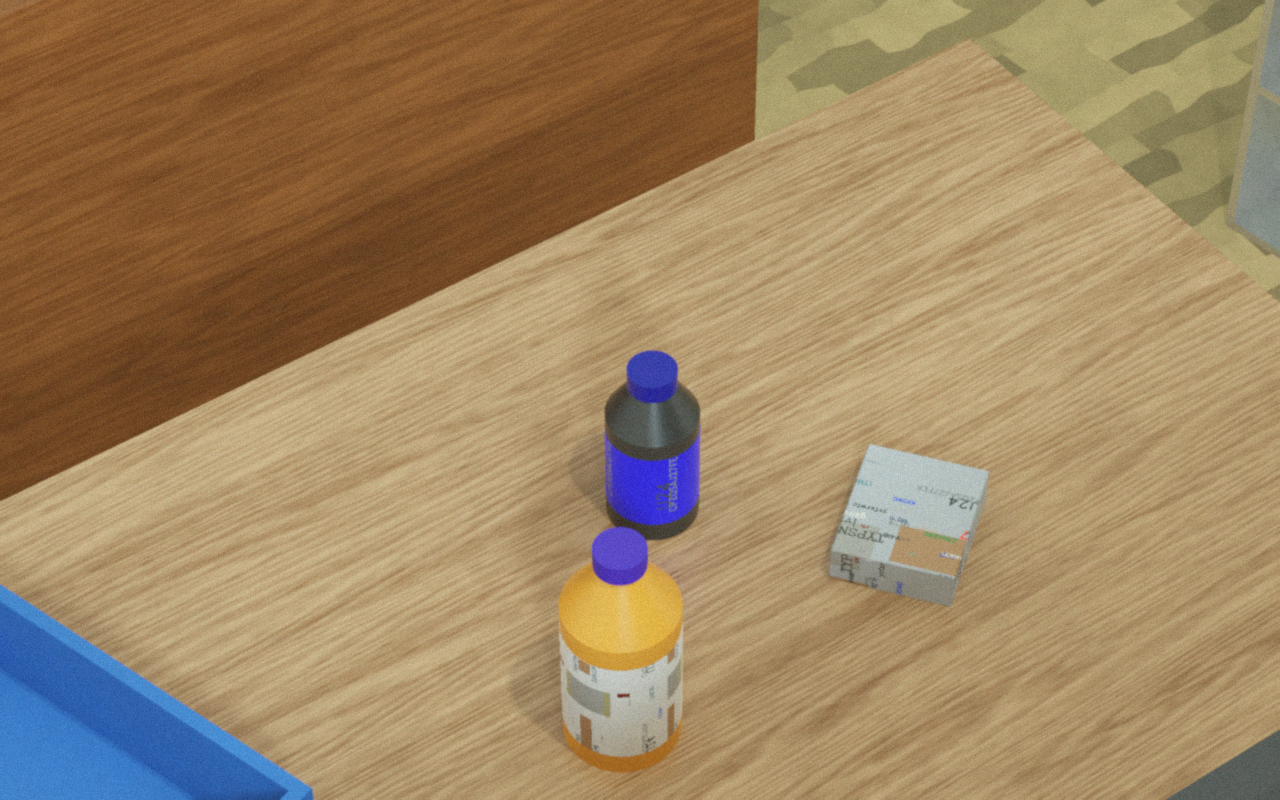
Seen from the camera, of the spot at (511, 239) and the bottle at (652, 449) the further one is the spot at (511, 239).
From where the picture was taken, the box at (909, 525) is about 1.9 m away.
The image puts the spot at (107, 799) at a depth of 1.8 m.
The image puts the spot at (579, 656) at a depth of 1.7 m.
